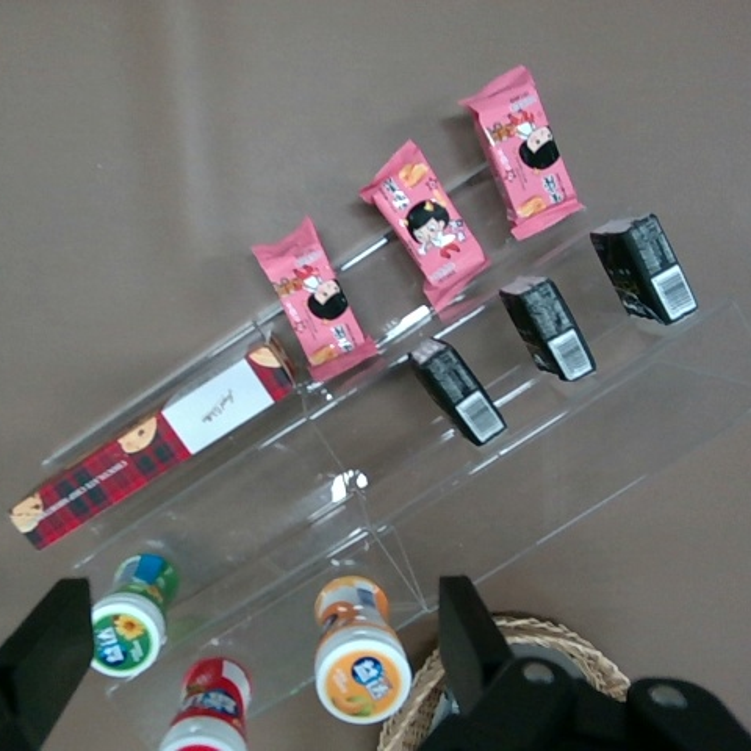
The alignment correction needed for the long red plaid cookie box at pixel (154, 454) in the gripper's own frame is 4.2 in to the left and 1.7 in down.
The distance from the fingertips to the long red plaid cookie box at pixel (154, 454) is 12.2 in.
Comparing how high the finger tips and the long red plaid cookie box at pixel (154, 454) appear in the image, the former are lower.
